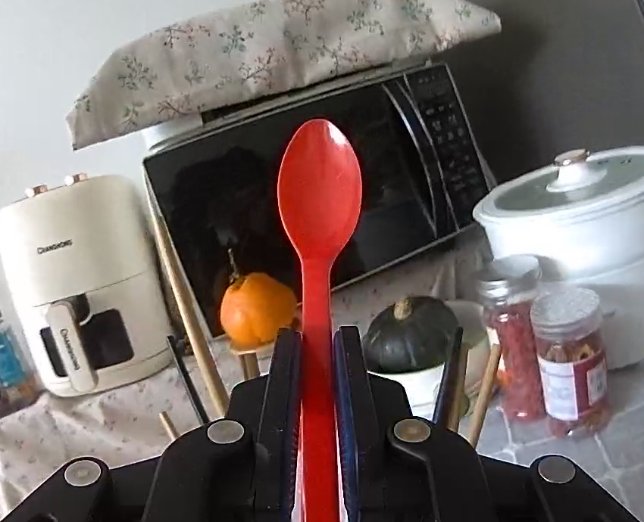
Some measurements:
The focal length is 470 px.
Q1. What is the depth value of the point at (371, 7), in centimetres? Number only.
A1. 55.4

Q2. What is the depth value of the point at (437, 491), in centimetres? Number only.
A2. 6.6

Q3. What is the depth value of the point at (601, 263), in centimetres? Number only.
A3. 34.0

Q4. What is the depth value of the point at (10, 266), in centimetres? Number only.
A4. 54.9

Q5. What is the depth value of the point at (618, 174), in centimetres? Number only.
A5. 38.1

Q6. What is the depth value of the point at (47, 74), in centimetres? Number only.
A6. 73.8

